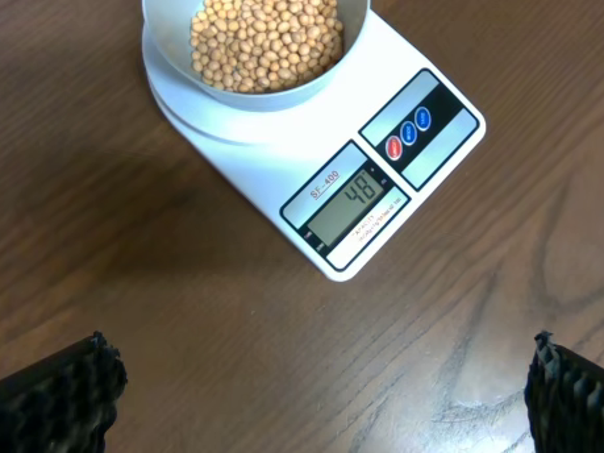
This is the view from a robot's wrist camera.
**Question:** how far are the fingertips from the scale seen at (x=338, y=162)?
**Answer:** 190 mm

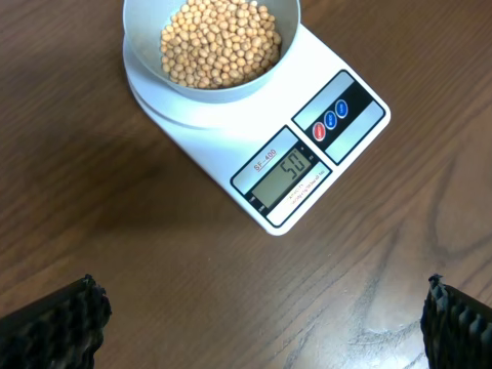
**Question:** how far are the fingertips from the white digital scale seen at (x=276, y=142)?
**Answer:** 190 mm

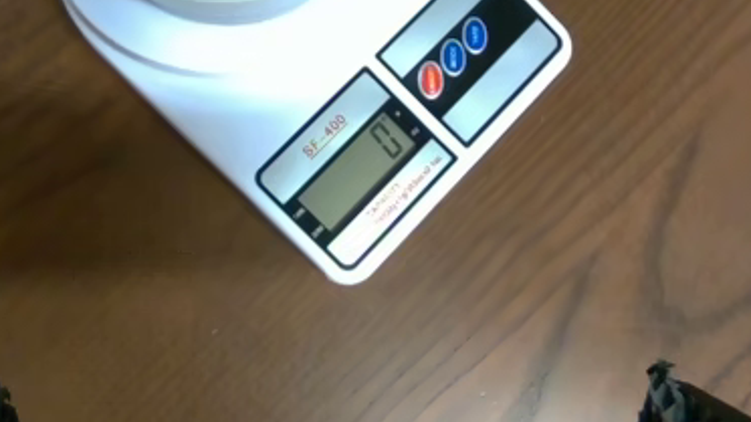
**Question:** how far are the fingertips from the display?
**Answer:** 186 mm

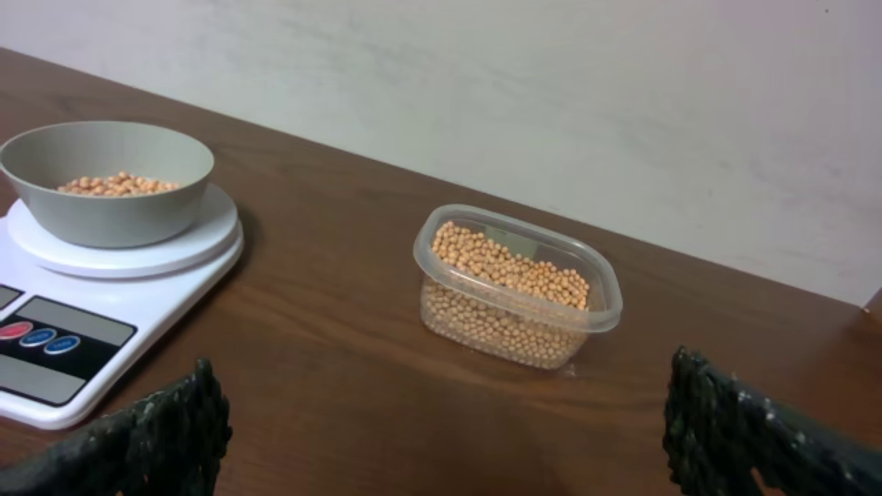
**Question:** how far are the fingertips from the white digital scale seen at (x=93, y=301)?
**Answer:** 274 mm

